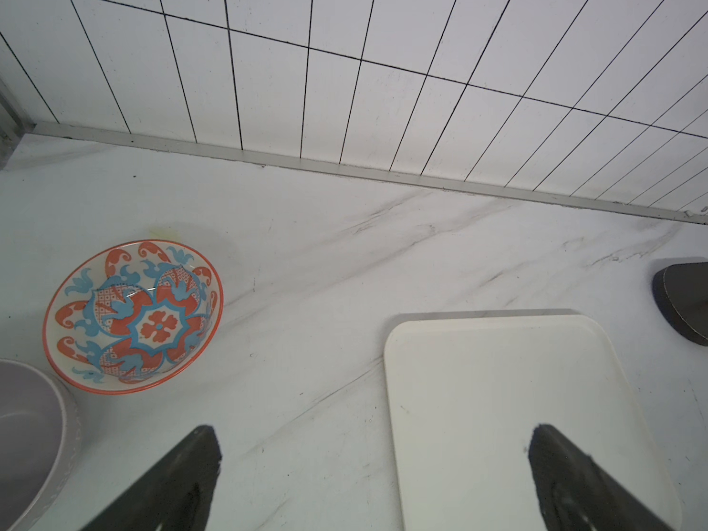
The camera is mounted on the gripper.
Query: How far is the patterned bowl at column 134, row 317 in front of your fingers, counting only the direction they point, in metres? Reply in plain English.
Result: Close to 0.172 metres.
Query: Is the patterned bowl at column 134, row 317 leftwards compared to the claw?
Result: Yes
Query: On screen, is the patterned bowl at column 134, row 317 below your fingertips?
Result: No.
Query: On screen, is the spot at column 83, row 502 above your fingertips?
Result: No.
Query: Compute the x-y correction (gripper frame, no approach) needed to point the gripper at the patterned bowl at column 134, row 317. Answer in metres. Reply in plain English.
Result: Move 0.208 metres left and 0.086 metres down.
